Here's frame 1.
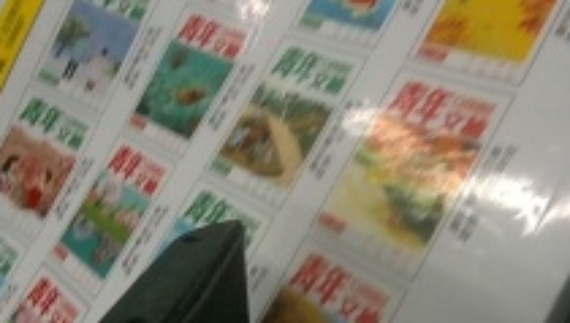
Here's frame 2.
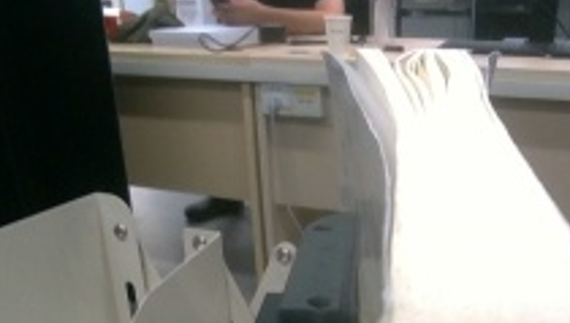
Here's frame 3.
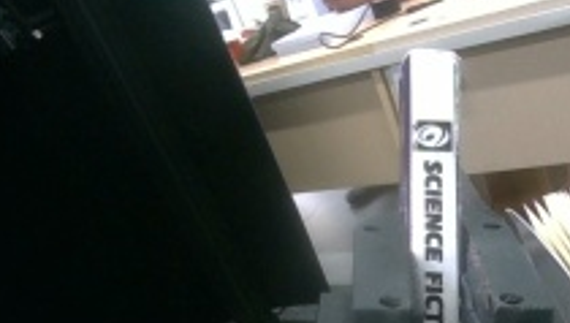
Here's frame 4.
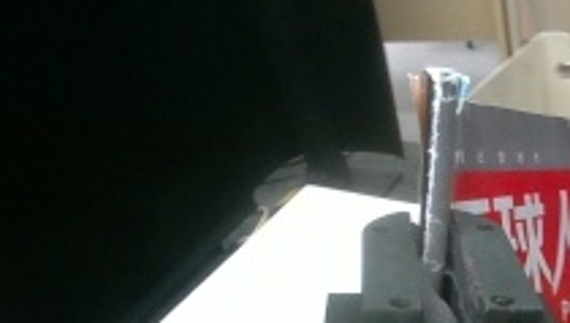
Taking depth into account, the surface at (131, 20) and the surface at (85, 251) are 491 millimetres apart.
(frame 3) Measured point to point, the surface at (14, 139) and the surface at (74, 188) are 166 millimetres apart.
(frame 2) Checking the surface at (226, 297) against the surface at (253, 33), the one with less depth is the surface at (226, 297).
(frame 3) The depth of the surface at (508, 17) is 1310 millimetres.
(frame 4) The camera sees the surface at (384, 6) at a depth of 1780 millimetres.
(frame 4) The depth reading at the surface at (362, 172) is 1720 millimetres.
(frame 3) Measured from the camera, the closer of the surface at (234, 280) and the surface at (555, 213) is the surface at (555, 213).
